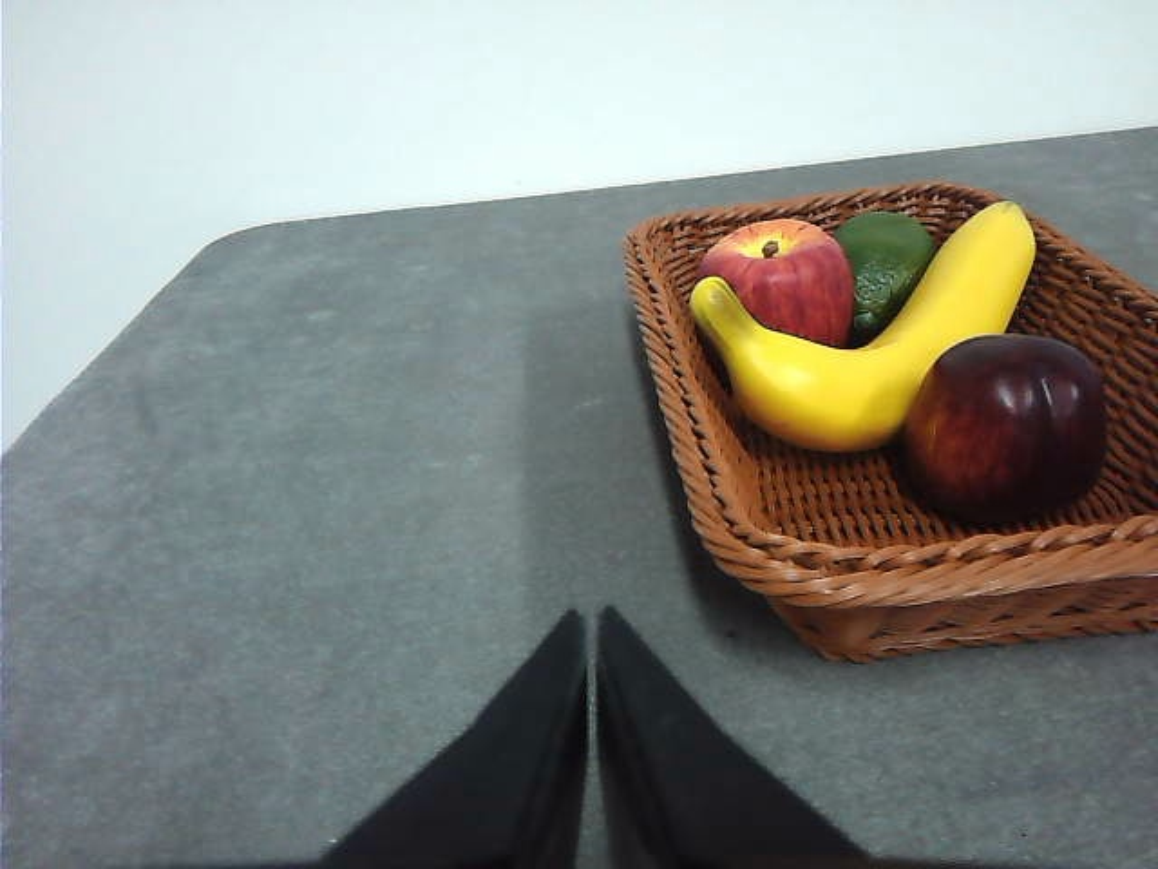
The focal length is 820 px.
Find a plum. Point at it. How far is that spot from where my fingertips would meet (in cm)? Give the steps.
Where the fingertips would meet: pixel (599, 633), depth ≈ 12.3 cm
Plum: pixel (1006, 424), depth ≈ 26.0 cm
Forward = object depth − fingertip depth = 26.0 − 12.3 = 13.7 cm
Right of the fingertips ≈ 13.0 cm
Down from the fingertips ≈ -3.3 cm
Straight-line distance = √(forward² + right² + down²) = √(13.7² + 13.0² + (-3.3)²) = 19.2 cm
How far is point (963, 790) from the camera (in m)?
0.220
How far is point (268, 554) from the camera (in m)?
0.328
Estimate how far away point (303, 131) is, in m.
0.662
